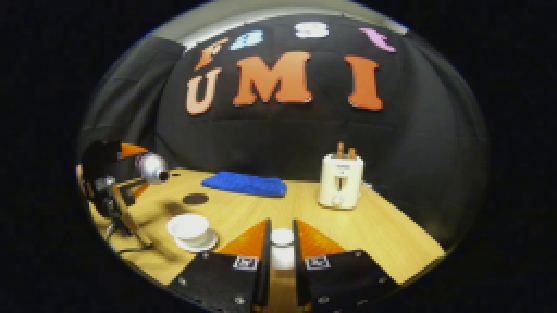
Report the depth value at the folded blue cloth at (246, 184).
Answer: 21.4 in.
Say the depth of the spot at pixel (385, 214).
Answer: 11.6 in.
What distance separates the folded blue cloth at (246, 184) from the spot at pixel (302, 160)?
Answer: 10.4 in.
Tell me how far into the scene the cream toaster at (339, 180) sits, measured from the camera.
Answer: 14.0 in.
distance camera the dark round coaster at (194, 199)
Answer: 15.9 in.
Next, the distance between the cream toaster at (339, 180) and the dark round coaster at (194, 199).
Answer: 18.7 in.
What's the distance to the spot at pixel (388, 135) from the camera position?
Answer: 17.6 in.
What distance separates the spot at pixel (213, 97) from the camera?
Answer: 23.6 in.
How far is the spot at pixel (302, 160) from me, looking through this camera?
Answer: 23.3 in.
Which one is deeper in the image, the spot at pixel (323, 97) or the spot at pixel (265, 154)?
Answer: The spot at pixel (265, 154).
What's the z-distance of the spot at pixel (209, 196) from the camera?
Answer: 17.5 in.
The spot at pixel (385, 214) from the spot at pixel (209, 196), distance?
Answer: 23.3 in.
